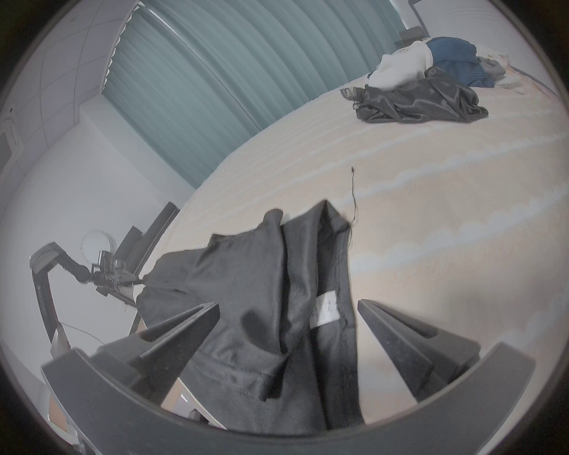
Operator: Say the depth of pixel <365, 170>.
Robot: Pixel <365, 170> sits about 16.5 centimeters away.
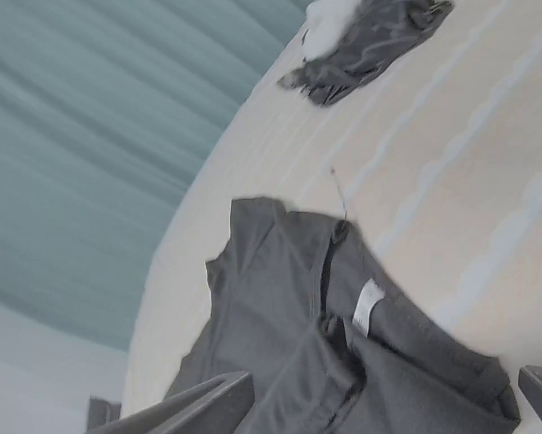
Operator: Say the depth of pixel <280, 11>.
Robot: Pixel <280, 11> sits about 140.0 centimeters away.
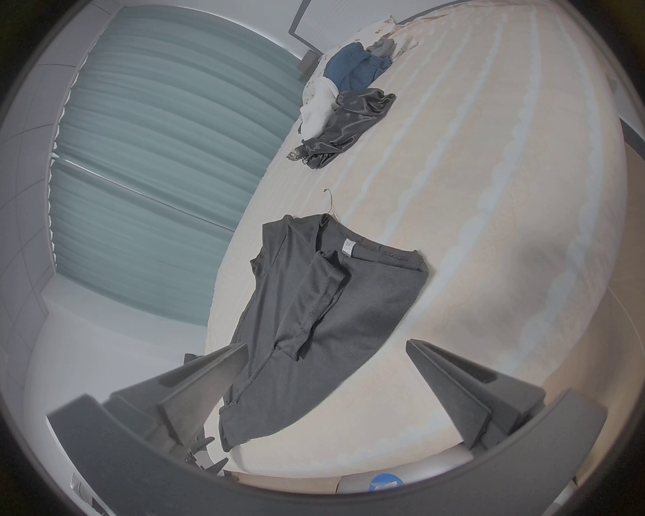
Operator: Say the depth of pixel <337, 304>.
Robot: Pixel <337, 304> sits about 19.6 centimeters away.
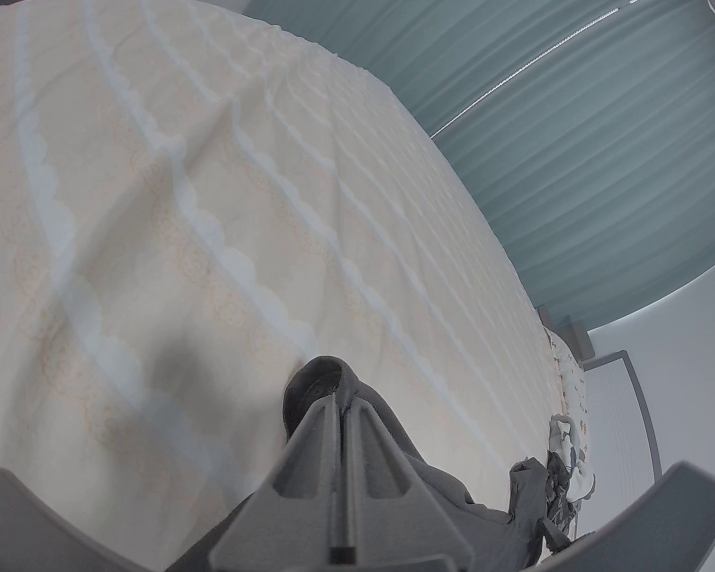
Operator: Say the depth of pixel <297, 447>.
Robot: Pixel <297, 447> sits about 6.2 centimeters away.
